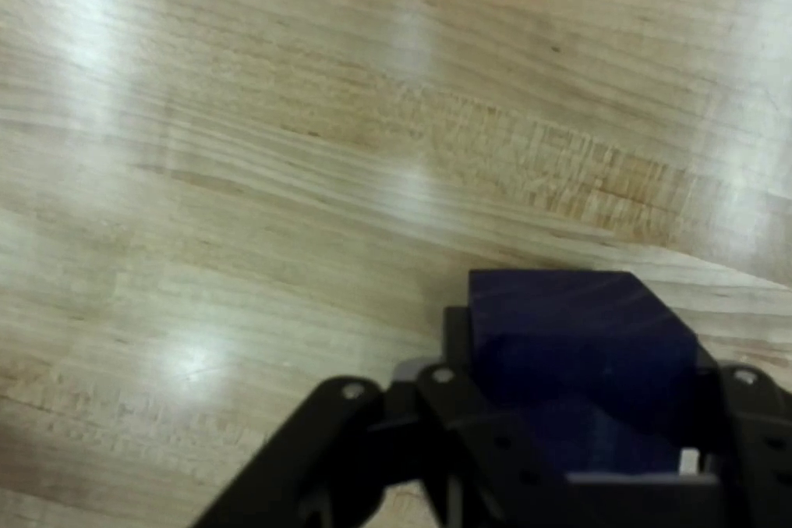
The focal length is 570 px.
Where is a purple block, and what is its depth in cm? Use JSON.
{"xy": [580, 327], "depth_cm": 13.3}
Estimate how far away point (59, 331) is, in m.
0.195
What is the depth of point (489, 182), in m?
0.180
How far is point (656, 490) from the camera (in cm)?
9.3
